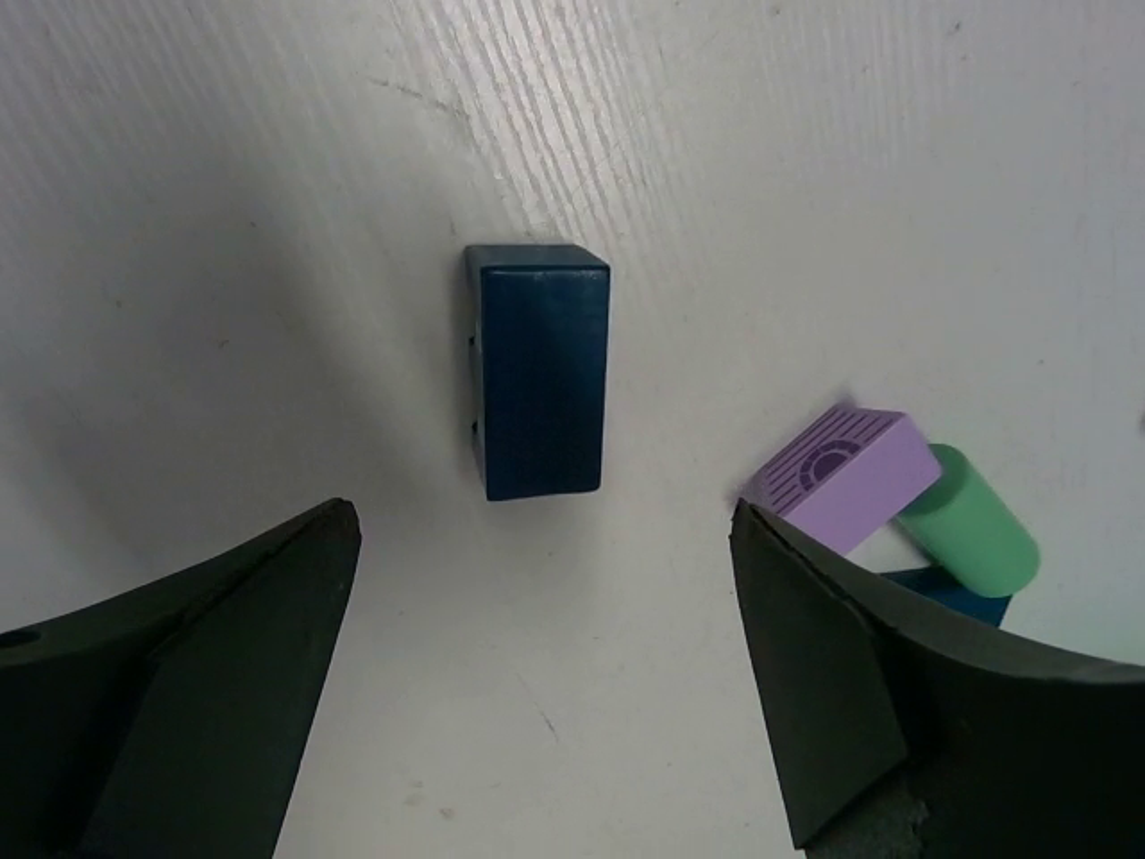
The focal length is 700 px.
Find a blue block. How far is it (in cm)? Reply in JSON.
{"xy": [537, 373], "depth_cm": 16.4}
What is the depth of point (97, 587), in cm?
18.9
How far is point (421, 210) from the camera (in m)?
0.170
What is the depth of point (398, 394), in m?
0.188
